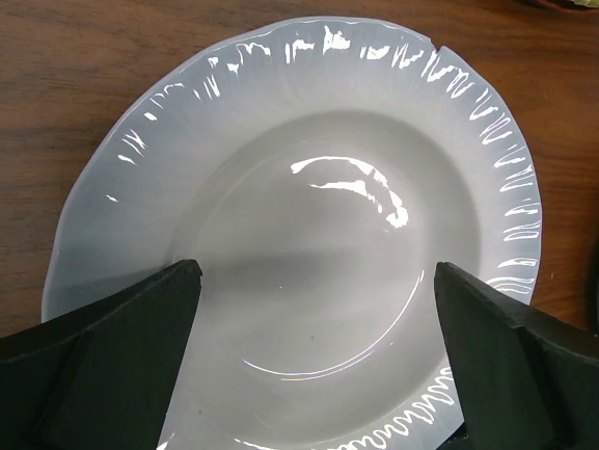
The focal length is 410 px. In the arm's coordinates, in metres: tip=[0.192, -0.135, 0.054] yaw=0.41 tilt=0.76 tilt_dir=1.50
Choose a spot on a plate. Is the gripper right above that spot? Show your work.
Plate: at (322, 158)
Going straight down, the gripper lands at: (285, 244)
Offset right in the image ≈ 0.017 m
Offset up in the image ≈ 0.039 m
Image right, in the arm's axes = (cos(yaw), sin(yaw)) = (cos(0.41), sin(0.41)) = (0.917, 0.399)
Image up, in the arm's axes = (-sin(yaw), cos(yaw)) = (-0.399, 0.917)
Move = offset right · image right + offset up · image up = 0.017 · (0.917, 0.399) + 0.039 · (-0.399, 0.917) = (0.000, 0.043) m
New position = tip + move = (0.192, -0.135) + (0.000, 0.043) = (0.192, -0.092) m
Distance to move = √(0.000² + 0.043²) = 0.043 m
Lined up (within 0.02 m)? 0.043 ≥ 0.02, so no
